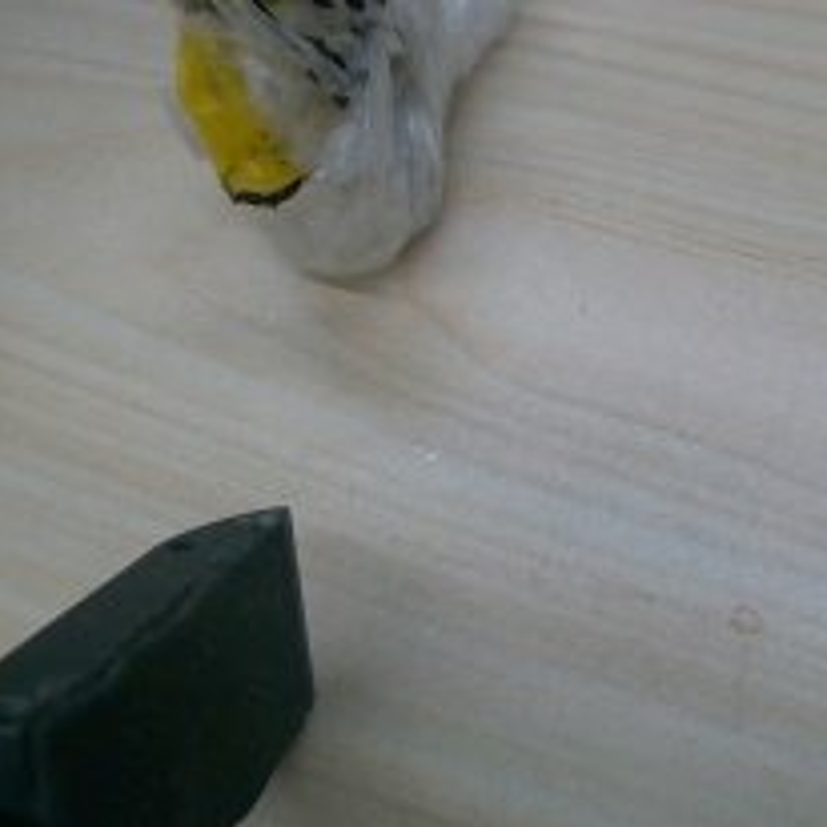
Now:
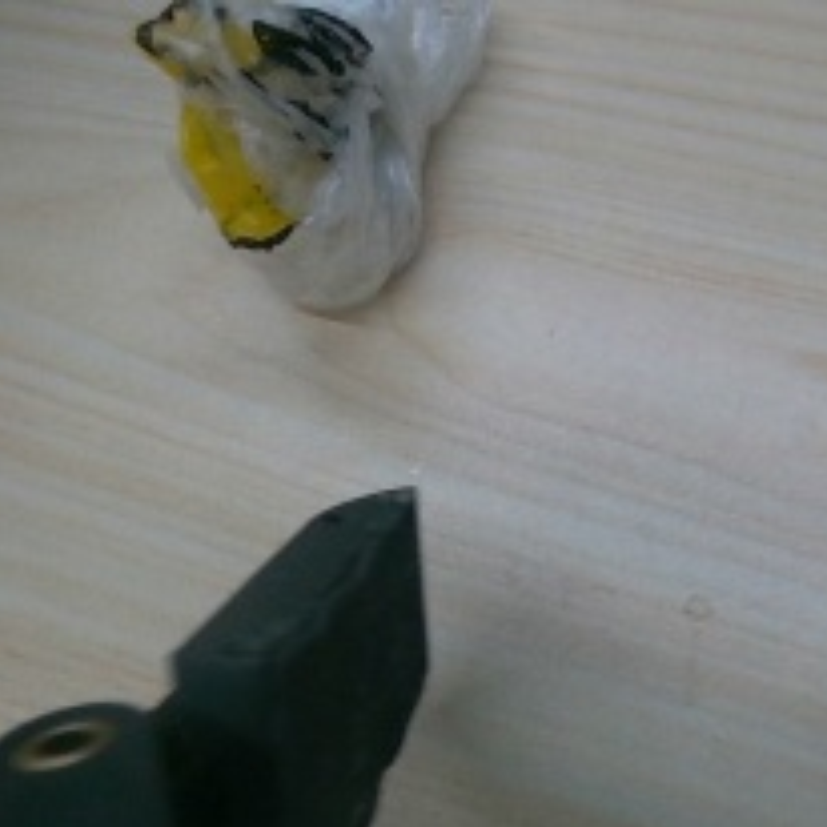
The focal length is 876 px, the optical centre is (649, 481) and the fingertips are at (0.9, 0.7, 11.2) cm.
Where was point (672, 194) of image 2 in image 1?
[717, 164]
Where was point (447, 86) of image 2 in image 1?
[474, 38]
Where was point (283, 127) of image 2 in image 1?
[295, 65]
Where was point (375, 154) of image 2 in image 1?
[396, 104]
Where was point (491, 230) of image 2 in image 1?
[519, 197]
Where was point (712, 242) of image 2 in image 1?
[761, 217]
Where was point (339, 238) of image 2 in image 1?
[353, 196]
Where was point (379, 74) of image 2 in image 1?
[402, 14]
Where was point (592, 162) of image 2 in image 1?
[629, 127]
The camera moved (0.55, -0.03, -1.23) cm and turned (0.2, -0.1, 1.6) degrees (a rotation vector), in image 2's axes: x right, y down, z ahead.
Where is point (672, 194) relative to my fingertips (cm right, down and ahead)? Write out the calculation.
Same point in image 1: (717, 164)
Lens distortion: small
With the camera's turn undone = (717, 164) rotated by (-0.2, 0.1, -1.6) degrees = (710, 166)
Shift in x = 710 − 672 = 38 px
Pixels from centre = 710 − 649 = 61 px
Depth = (focal length × move right − pixels from centre × move ahead) / shift = (876 × 0.55 − 61 × (-1.23)) / 38 = (481.8 − (-75.03)) / 38 = 556.83 / 38 = 14.7 cm
Right of the camera = (x − centre x) × depth / focal length = (672 − 649) × 14.7 / 876 = 0.4 cm
Down from the camera = (y − centre y) × depth / focal length = (194 − 481) × 14.7 / 876 = -4.8 cm
Offset = (right, down, depth) − fingertips = (0.4, -4.8, 14.7) − (0.9, 0.7, 11.2) = (-0.5, -5.5, 3.5) cm
Is that point where the fingertips would close? no
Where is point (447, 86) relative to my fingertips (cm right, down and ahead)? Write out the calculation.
Same point in image 1: (474, 38)
Lens distortion: small
With the camera's turn undone = (474, 38) rotated by (-0.2, 0.1, -1.6) degrees = (464, 47)
Shift in y = 47 − 86 = -39 px
Pixels from centre = 47 − 481 = -434 px
Depth = (focal length × move down − pixels from centre × move ahead) / shift = (876 × (-0.03) − (-434) × (-1.23)) / (-39) = (-26.28 − 533.82) / (-39) = -560.1 / (-39) = 14.4 cm
Right of the camera = (x − centre x) × depth / focal length = (447 − 649) × 14.4 / 876 = -3.3 cm
Down from the camera = (y − centre y) × depth / focal length = (86 − 481) × 14.4 / 876 = -6.5 cm
Offset = (right, down, depth) − fingertips = (-3.3, -6.5, 14.4) − (0.9, 0.7, 11.2) = (-4.2, -7.2, 3.2) cm
Is that point where the fingertips would close? no
